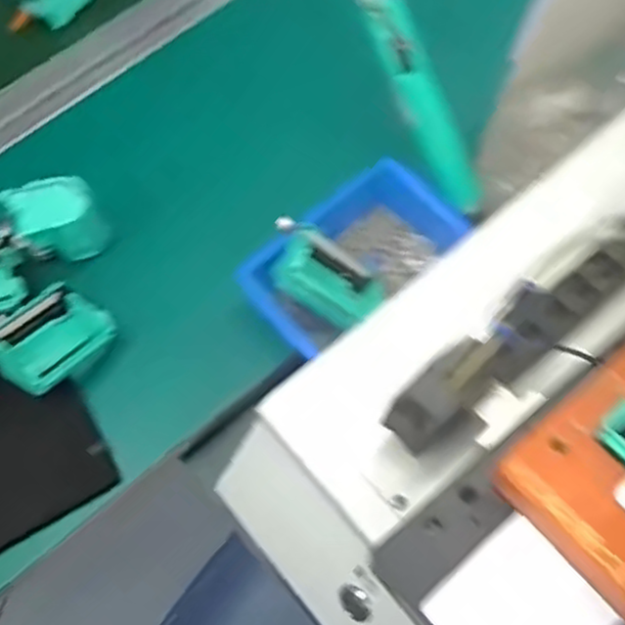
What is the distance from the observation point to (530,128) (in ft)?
1.833

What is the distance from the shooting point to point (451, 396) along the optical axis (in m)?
0.345

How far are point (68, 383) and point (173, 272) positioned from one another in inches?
4.89

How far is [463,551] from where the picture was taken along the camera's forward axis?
0.305 metres

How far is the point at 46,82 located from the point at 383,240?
1.091 ft

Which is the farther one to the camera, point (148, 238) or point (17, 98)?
point (17, 98)

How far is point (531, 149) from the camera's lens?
55.9cm

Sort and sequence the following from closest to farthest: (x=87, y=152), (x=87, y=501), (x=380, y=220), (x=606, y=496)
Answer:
(x=606, y=496) → (x=87, y=501) → (x=380, y=220) → (x=87, y=152)

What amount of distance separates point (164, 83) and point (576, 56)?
336 millimetres

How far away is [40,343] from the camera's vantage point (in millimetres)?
524

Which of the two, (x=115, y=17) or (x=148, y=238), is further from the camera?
(x=115, y=17)

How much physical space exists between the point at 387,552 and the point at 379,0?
0.408 metres

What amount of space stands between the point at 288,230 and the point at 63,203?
0.513ft

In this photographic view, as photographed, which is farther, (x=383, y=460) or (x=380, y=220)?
(x=380, y=220)

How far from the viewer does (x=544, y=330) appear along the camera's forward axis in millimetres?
410

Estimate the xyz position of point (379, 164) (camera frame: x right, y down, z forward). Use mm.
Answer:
(49, -106, 546)

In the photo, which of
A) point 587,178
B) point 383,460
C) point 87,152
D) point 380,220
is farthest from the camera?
point 87,152

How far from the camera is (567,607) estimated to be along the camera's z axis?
0.955 ft

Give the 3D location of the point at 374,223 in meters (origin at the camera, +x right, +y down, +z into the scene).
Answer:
(0.045, -0.065, 0.556)

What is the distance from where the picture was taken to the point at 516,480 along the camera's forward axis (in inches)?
11.56

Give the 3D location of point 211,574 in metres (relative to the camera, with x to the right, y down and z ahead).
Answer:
(-0.078, 0.203, 0.570)

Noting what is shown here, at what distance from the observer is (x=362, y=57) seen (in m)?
0.655

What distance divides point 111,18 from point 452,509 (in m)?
0.563
